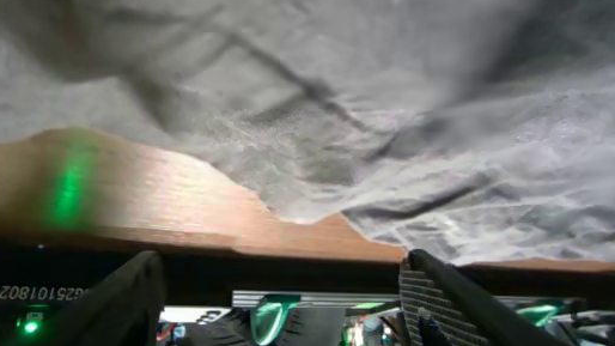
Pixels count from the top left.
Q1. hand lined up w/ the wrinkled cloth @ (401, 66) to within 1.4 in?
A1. No

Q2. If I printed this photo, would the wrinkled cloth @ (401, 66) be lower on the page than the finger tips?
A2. No

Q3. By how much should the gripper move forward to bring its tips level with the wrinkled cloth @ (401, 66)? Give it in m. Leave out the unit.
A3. 0.022

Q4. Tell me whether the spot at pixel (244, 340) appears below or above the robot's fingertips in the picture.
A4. Below

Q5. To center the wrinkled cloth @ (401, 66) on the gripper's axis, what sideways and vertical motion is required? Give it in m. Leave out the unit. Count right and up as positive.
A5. [0.030, 0.045]

